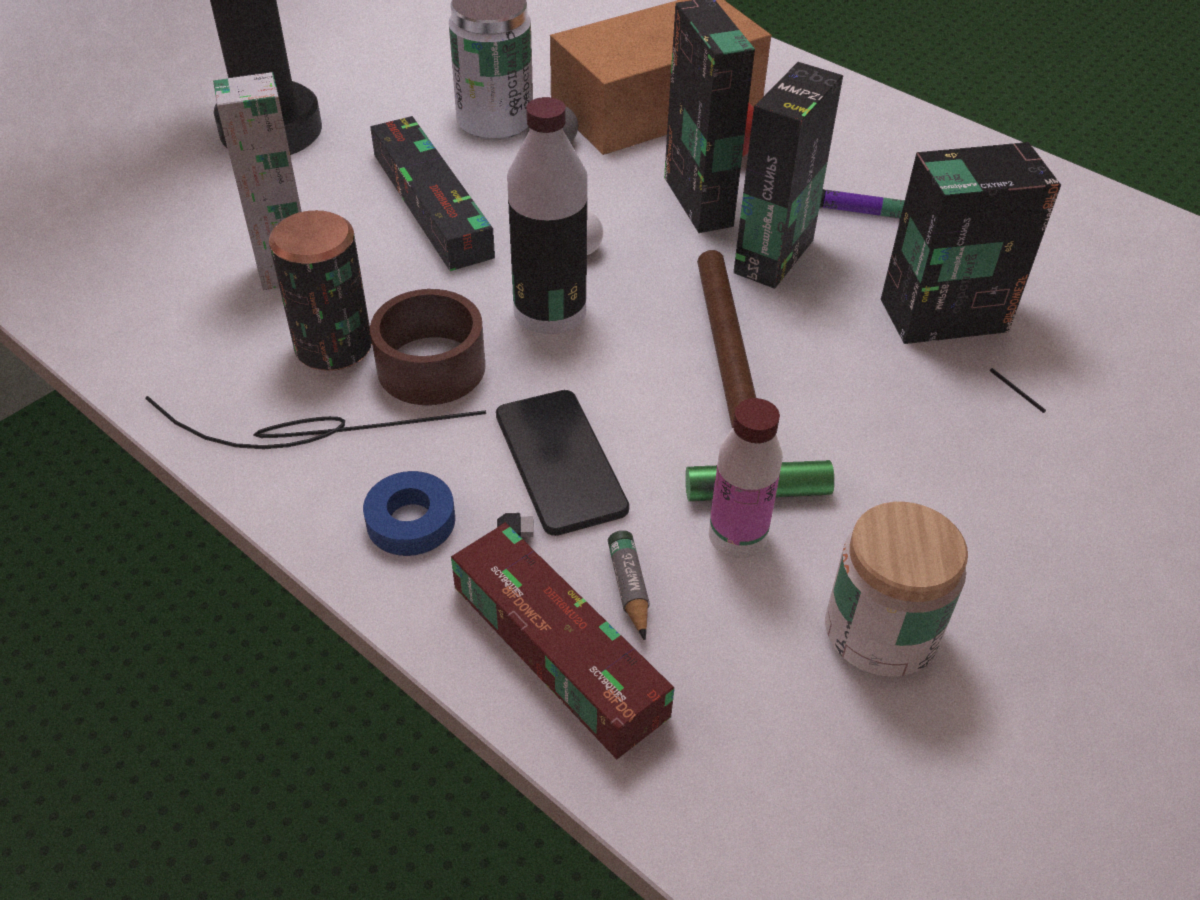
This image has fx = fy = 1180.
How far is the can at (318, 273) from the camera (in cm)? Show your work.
True span ≈ 13.2 cm
Edge pixels: (306, 211), (338, 369)
Span in pixels = √((338 − 306)² + (369 − 211)²) = 161 px
Depth = focal length × true span ÷ span in pixels = 1180 × 13.2 ÷ 161 = 96.7 cm
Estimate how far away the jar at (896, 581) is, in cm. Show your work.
True span ≈ 11.8 cm
Edge pixels: (864, 670), (925, 506)
Span in pixels = √((925 − 864)² + (670 − 506)²) = 175 px
Depth = focal length × true span ÷ span in pixels = 1180 × 11.8 ÷ 175 = 79.6 cm
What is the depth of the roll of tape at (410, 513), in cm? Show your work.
True span ≈ 6.7 cm
Edge pixels: (363, 513), (454, 513)
Span in pixels = 454 − 363 = 91 px
Depth = focal length × true span ÷ span in pixels = 1180 × 6.7 ÷ 91 = 86.9 cm
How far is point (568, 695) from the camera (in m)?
0.770
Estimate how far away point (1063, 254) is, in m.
1.124
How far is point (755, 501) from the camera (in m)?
0.824
